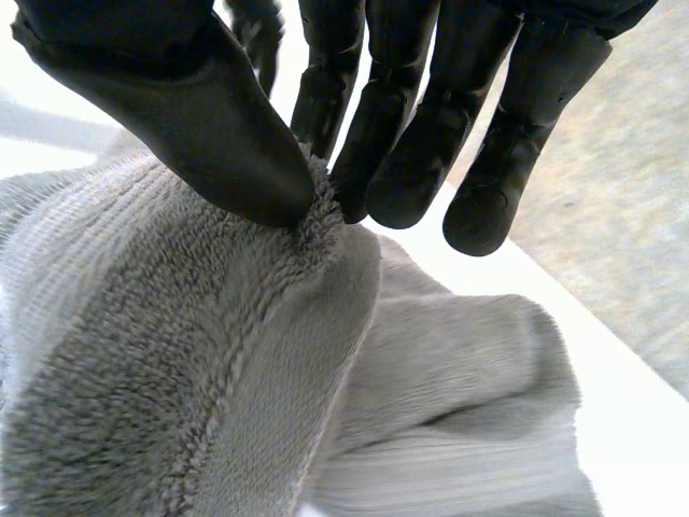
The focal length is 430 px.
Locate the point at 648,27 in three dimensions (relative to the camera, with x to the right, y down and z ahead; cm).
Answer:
(41.2, -30.5, 56.3)

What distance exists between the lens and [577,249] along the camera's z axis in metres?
0.622

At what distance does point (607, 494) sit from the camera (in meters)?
0.312

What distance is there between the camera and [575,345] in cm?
48.9

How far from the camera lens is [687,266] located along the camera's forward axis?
52.6cm

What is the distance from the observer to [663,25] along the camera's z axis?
55.1cm

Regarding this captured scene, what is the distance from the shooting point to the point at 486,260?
56.0 cm

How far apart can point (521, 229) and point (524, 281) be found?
0.142 meters

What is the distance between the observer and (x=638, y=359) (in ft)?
1.835

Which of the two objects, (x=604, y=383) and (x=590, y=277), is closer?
(x=604, y=383)

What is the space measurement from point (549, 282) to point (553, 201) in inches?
4.98

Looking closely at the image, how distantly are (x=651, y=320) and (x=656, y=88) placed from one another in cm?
30.6

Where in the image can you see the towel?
[215, 355]

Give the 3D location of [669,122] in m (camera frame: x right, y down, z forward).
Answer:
(0.424, -0.172, 0.543)

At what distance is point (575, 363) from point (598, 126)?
359mm

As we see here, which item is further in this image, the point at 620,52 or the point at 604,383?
the point at 620,52

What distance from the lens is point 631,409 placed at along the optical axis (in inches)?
17.02
